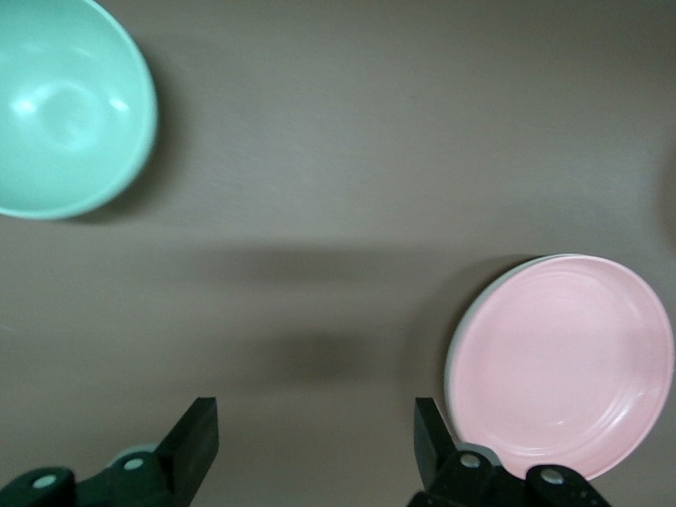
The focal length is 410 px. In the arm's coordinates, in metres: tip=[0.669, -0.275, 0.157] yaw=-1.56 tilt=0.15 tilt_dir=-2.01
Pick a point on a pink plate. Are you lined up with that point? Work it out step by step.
Pink plate: pixel (563, 365)
Spot straight below the gripper: (300, 305)
Error right in the picture ≈ 0.226 m
Error up in the picture ≈ -0.063 m
Picture right, in the arm's axes = (cos(yaw), sin(yaw)) = (cos(-1.56), sin(-1.56)) = (0.011, -1.000)
Picture up, in the arm's axes = (-sin(yaw), cos(yaw)) = (1.000, 0.011)
Move = error right × picture right + error up × picture up = 0.226 × (0.011, -1.000) + (-0.063) × (1.000, 0.011) = (-0.061, -0.227) m
Goal = tip + move = (0.669, -0.275) + (-0.061, -0.227) = (0.608, -0.502) m
Distance to move = √((-0.061)² + (-0.227)²) = 0.235 m
Lined up (within 0.02 m)? 0.235 ≥ 0.02, so no
